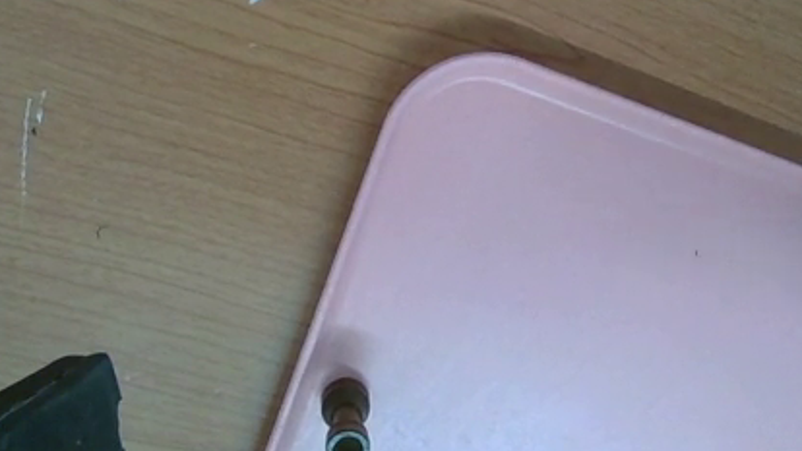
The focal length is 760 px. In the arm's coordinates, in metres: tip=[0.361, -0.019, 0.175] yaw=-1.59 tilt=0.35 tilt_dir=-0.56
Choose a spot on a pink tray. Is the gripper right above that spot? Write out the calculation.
Pink tray: at (589, 300)
Spot straight below the gripper: (381, 172)
Error right in the picture ≈ 0.073 m
Error up in the picture ≈ -0.051 m
Picture right, in the arm's axes = (cos(yaw), sin(yaw)) = (cos(-1.59), sin(-1.59)) = (-0.019, -1.000)
Picture up, in the arm's axes = (-sin(yaw), cos(yaw)) = (1.000, -0.019)
Move = error right · picture right + error up · picture up = 0.073 · (-0.019, -1.000) + (-0.051) · (1.000, -0.019) = (-0.052, -0.072) m
Goal = tip + move = (0.361, -0.019) + (-0.052, -0.072) = (0.309, -0.091) m
Length of the move = √((-0.052)² + (-0.072)²) = 0.089 m
Lined up (within 0.02 m)? 0.089 ≥ 0.02, so no
